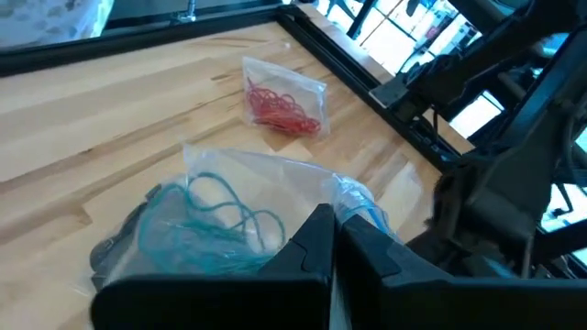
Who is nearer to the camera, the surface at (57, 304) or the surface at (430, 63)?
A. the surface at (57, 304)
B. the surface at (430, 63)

A.

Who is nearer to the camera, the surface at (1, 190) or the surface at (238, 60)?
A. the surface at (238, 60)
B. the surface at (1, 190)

B.

